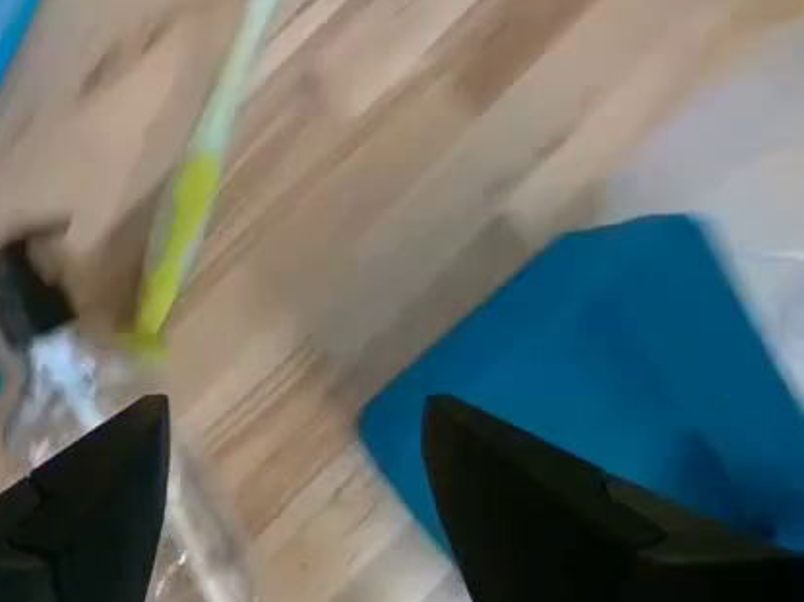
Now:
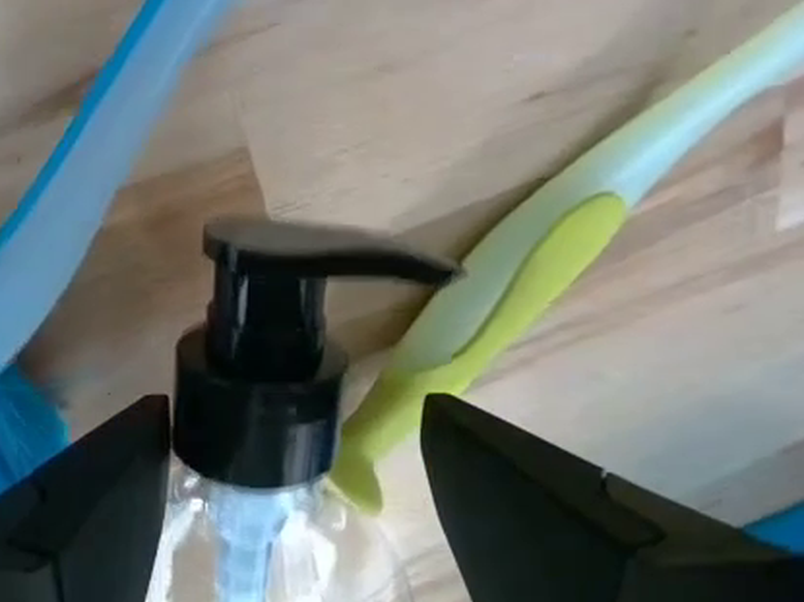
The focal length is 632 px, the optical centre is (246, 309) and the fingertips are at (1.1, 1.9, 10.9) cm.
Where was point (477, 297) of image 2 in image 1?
[167, 229]
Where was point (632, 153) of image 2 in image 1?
[207, 128]
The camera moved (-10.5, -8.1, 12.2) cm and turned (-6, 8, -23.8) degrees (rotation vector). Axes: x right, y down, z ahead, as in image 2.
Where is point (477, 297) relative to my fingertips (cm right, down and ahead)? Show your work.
In image 1: (167, 229)
Lens distortion: small
Without the rotation = (167, 229) rotated by (6, -8, 23.8) degrees = (130, 115)
Shift in x = 130 - 477 = -347 px
Pixels from centre = 130 - 246 = -116 px
Depth = (focal length * move right - pixels from centre * move ahead) / shift = (632 * (-10.5) - (-116) * 12.2) / (-347) = (-6636 - (-1415.2)) / (-347) = -5220.8 / (-347) = 15.0 cm
Right of the camera = (x - centre x) * depth / focal length = (477 - 246) * 15.0 / 632 = 5.5 cm
Down from the camera = (y - centre y) * depth / focal length = (297 - 309) * 15.0 / 632 = -0.3 cm
From the fingertips = (right, down, depth) - fingertips = (5.5, -0.3, 15.0) - (1.1, 1.9, 10.9) = (4.4, -2.2, 4.1) cm
Between the fingers? no
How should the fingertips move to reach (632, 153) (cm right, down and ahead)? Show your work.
In image 1: (207, 128)
Lens distortion: small
Without the rotation = (207, 128) rotated by (6, -8, 23.8) degrees = (211, 34)
Shift in x = 211 - 632 = -421 px
Pixels from centre = 211 - 246 = -35 px
Depth = (focal length * move right - pixels from centre * move ahead) / shift = (632 * (-10.5) - (-35) * 12.2) / (-421) = (-6636 - (-427)) / (-421) = -6209 / (-421) = 14.7 cm
Right of the camera = (x - centre x) * depth / focal length = (632 - 246) * 14.7 / 632 = 9.0 cm
Down from the camera = (y - centre y) * depth / focal length = (153 - 309) * 14.7 / 632 = -3.6 cm
From the fingertips = (right, down, depth) - fingertips = (9.0, -3.6, 14.7) - (1.1, 1.9, 10.9) = (7.9, -5.5, 3.8) cm
Between the fingers? no
